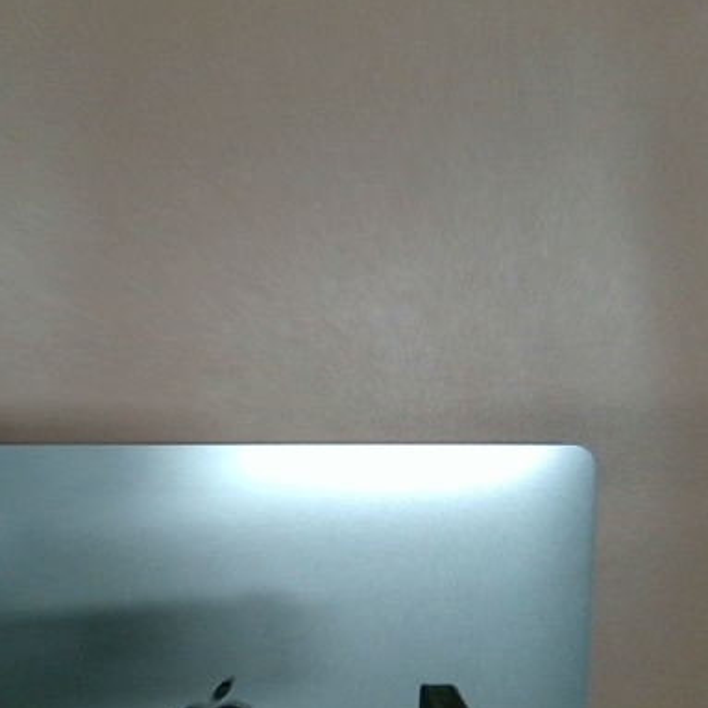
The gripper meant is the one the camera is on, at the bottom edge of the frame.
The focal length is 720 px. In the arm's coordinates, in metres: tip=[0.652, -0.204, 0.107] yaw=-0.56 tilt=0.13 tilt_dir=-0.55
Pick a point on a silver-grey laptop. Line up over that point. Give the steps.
Silver-grey laptop: pixel (146, 598)
Spot straight below the gripper: (192, 575)
Error right in the image ≈ -0.018 m
Error up in the image ≈ -0.008 m
Image right, in the arm's axes = (cos(yaw), sin(yaw)) = (cos(-0.56), sin(-0.56)) = (0.847, -0.531)
Image up, in the arm's axes = (-sin(yaw), cos(yaw)) = (0.531, 0.847)
Move = error right · image right + error up · image up = -0.018 · (0.847, -0.531) + (-0.008) · (0.531, 0.847) = (-0.019, 0.003) m
Target = tip + move = (0.652, -0.204) + (-0.019, 0.003) = (0.633, -0.201) m
Length of the move = √((-0.019)² + 0.003²) = 0.019 m
Lined up to begin with (within 0.02 m)? 0.019 < 0.02, so yes
